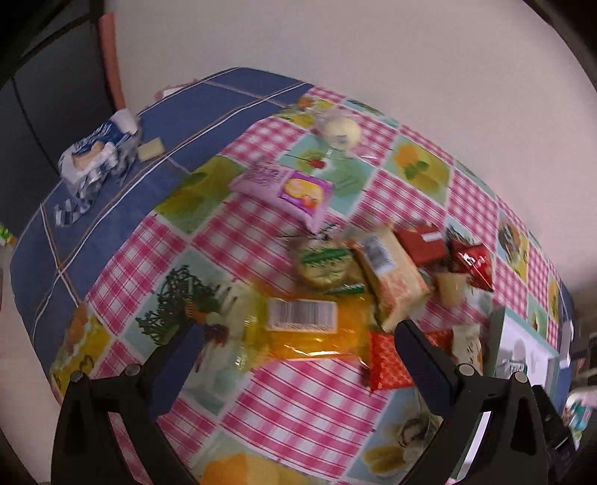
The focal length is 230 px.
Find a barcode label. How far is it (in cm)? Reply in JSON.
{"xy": [302, 317], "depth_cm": 15.9}
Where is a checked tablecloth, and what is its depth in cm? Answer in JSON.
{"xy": [299, 410], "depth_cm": 16.5}
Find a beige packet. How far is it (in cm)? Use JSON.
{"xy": [392, 276], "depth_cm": 19.4}
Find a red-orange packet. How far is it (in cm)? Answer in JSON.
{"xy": [388, 362], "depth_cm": 17.9}
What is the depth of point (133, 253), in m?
0.199
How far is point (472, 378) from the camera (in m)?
0.054
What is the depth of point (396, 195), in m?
0.289
